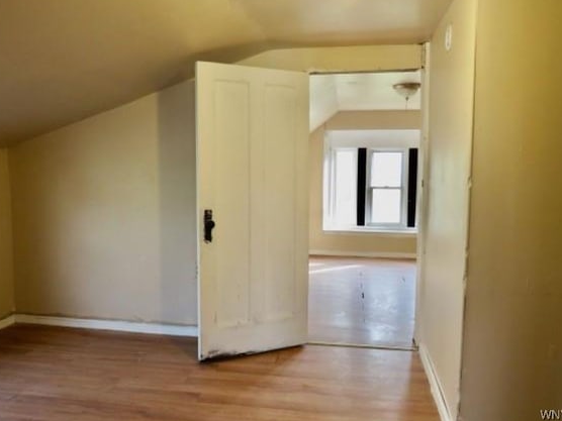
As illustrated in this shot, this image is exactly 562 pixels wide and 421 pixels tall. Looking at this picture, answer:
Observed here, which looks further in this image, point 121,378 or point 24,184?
point 24,184

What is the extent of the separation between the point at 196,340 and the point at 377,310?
1.68 meters

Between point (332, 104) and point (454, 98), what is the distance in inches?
144

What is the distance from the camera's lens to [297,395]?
8.42ft

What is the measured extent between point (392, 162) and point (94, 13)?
17.7ft

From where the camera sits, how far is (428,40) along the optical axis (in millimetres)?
3052

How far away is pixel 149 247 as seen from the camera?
3.47 meters

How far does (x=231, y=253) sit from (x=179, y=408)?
978 millimetres

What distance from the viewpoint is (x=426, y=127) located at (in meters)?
3.11

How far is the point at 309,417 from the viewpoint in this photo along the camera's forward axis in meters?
2.34

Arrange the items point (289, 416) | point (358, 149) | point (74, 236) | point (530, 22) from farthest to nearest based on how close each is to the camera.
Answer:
point (358, 149)
point (74, 236)
point (289, 416)
point (530, 22)

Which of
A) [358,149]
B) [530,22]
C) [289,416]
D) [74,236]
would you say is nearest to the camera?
[530,22]

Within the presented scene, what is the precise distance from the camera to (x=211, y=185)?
2.89 m

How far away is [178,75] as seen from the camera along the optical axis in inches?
124

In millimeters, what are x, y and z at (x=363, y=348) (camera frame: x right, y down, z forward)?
(578, 972, 3239)

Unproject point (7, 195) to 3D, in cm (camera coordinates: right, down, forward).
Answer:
(-215, -12, 360)

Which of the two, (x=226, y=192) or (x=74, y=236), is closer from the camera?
(x=226, y=192)

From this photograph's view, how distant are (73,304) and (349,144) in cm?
446

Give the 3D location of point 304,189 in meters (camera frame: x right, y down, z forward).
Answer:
(0.16, -0.15, 3.17)

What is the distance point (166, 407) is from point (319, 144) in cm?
482

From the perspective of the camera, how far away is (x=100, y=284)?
355 centimetres

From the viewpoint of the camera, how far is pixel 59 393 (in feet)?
8.42

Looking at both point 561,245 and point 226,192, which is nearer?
point 561,245
